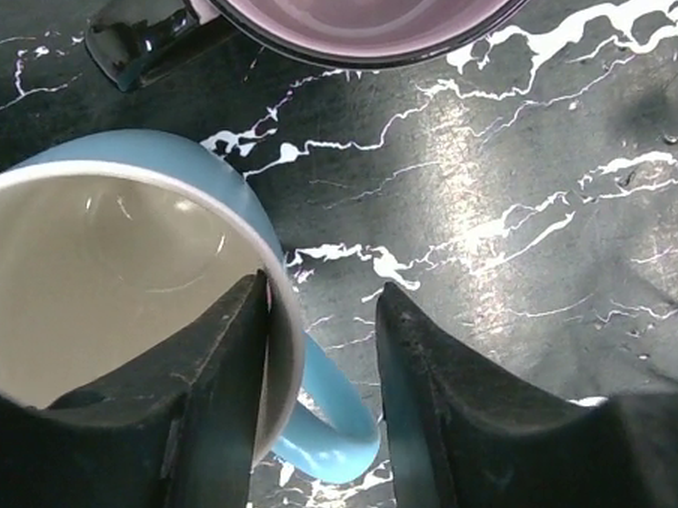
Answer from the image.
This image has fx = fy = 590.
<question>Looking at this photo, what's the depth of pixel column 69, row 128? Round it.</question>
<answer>roughly 8 in</answer>
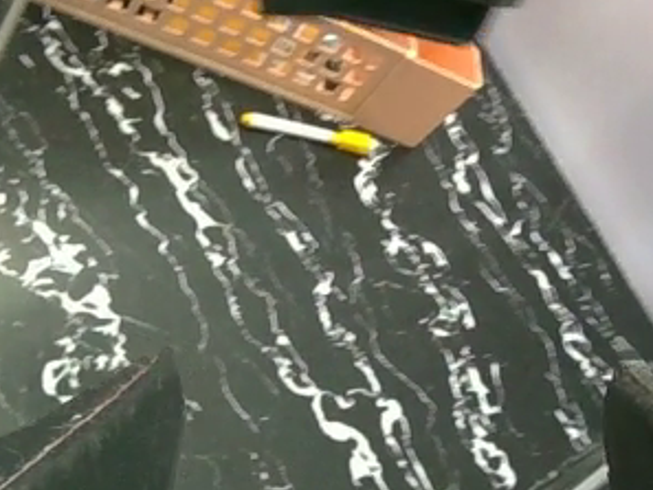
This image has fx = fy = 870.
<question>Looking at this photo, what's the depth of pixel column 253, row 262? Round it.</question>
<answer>roughly 23 in</answer>
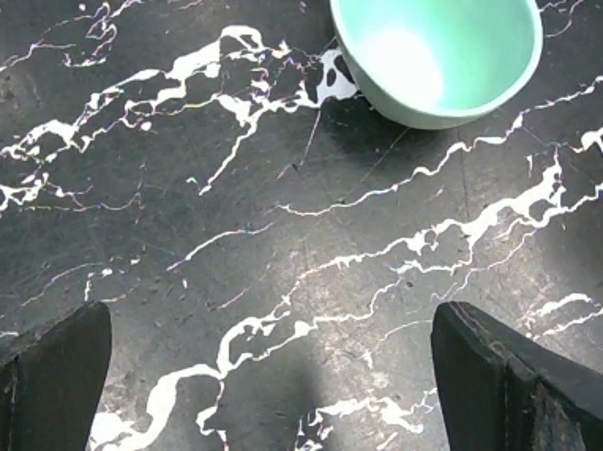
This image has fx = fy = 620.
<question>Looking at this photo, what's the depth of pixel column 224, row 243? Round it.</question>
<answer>roughly 12 in</answer>
